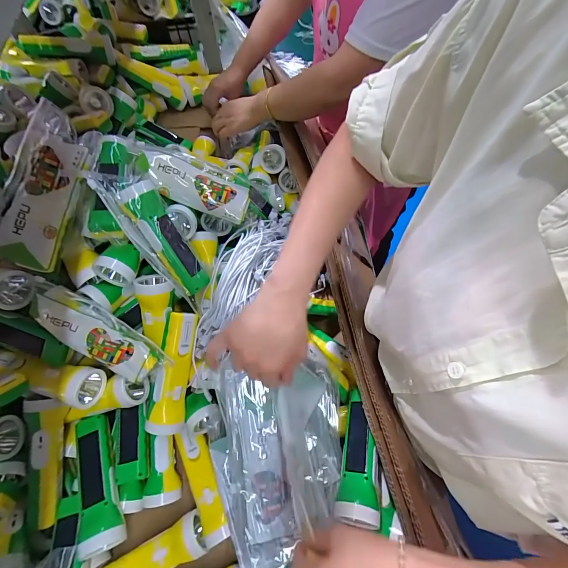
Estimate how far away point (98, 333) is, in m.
0.391
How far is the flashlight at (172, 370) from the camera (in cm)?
44.1
